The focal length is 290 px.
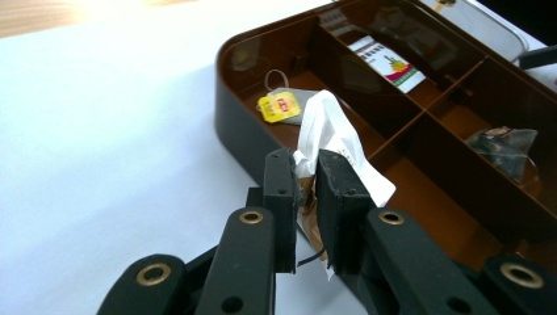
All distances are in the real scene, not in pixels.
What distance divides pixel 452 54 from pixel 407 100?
0.120 meters

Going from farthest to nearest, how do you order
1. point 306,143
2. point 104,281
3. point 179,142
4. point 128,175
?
point 179,142 > point 128,175 > point 104,281 > point 306,143

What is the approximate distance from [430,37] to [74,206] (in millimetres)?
355

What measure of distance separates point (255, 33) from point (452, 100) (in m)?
0.231

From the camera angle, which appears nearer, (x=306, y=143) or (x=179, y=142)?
(x=306, y=143)

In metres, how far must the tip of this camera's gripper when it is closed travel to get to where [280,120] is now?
0.133

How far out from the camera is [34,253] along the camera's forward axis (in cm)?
16.3

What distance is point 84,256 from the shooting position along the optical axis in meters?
0.168

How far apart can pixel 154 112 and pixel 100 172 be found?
6.3cm

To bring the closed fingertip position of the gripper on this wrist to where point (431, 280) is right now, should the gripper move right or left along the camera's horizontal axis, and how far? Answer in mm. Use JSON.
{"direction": "right", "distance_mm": 18}

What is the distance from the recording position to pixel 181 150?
218 mm

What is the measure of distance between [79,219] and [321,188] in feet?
0.541

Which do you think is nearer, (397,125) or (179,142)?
(179,142)

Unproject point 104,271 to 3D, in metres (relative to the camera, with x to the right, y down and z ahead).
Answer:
(-0.102, 0.067, 0.166)

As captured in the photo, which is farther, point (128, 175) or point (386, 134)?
point (386, 134)

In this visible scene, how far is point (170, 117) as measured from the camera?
0.231m

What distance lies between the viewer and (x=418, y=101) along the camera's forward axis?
301 millimetres

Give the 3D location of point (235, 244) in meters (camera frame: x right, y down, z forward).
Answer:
(-0.009, 0.019, 0.061)

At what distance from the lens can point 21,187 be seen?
0.181 metres

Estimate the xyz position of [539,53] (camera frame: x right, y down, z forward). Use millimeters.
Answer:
(341, -137, 371)

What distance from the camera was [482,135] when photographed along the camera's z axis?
0.259m

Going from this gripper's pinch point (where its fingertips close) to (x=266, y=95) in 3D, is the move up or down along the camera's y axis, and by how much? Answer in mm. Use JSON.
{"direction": "up", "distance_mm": 64}

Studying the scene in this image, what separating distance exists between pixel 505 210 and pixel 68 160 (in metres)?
0.318

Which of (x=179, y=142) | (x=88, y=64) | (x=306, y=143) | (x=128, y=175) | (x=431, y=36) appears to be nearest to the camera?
(x=306, y=143)

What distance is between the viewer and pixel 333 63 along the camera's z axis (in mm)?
264

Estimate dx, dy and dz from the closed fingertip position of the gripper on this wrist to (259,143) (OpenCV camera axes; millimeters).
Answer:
(-22, -16, 66)

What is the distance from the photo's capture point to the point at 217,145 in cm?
22.6
